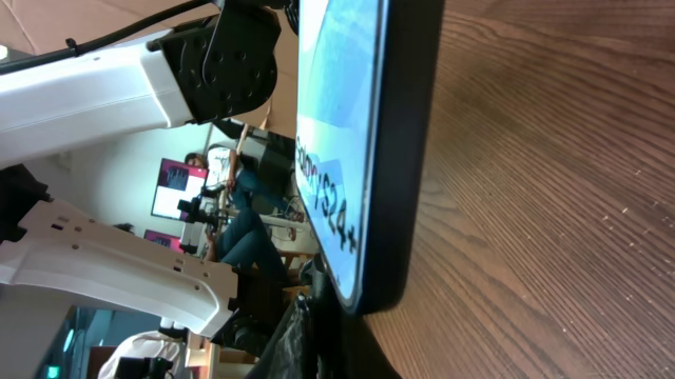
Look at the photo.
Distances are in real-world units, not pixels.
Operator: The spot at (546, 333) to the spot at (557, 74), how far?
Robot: about 0.189 metres
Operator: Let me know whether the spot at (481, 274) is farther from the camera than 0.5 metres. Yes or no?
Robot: no
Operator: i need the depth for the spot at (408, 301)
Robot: about 0.351 metres
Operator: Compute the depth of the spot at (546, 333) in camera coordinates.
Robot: about 0.219 metres
